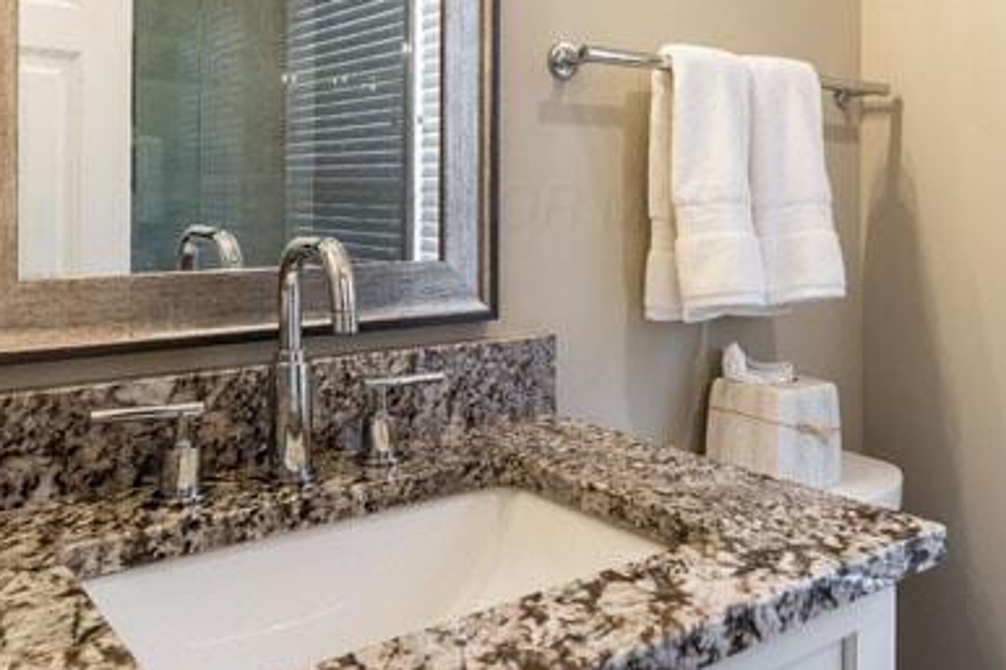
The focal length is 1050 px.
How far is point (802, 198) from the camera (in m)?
1.484
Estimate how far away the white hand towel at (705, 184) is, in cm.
139.4
